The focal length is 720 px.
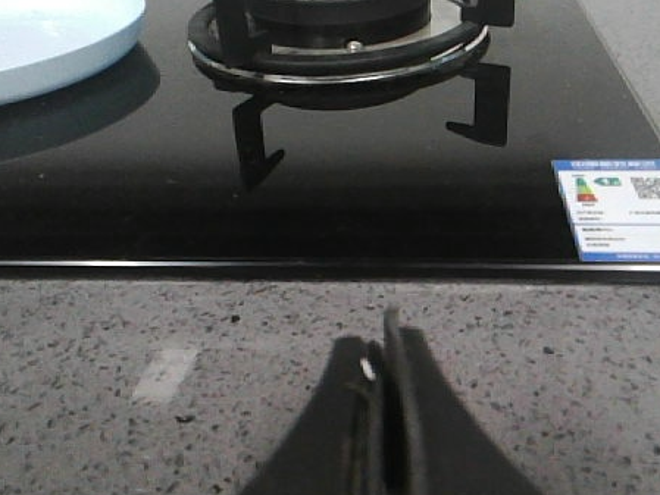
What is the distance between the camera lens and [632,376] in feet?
0.635

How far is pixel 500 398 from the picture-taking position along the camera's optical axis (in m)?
0.191

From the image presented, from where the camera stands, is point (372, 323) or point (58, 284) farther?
point (58, 284)

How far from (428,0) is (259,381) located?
27.6cm

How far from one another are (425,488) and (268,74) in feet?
1.036

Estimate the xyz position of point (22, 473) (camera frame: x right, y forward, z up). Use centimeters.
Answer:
(-7.3, 18.4, -5.4)

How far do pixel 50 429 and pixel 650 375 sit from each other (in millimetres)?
157

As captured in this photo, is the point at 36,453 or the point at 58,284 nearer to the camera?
the point at 36,453

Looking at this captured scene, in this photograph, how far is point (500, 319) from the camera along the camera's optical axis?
0.706 ft

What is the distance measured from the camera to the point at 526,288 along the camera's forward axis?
0.225 metres

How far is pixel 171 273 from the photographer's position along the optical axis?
24.3 centimetres

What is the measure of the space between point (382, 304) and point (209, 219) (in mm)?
75

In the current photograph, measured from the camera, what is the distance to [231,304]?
23.0cm

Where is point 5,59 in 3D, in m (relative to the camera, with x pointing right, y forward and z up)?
(-0.182, 0.413, 0.106)

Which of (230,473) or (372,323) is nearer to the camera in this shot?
(230,473)

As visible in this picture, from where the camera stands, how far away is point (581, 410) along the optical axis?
18.6 centimetres

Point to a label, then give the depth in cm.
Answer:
(640, 210), 24.5 cm

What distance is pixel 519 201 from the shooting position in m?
0.255
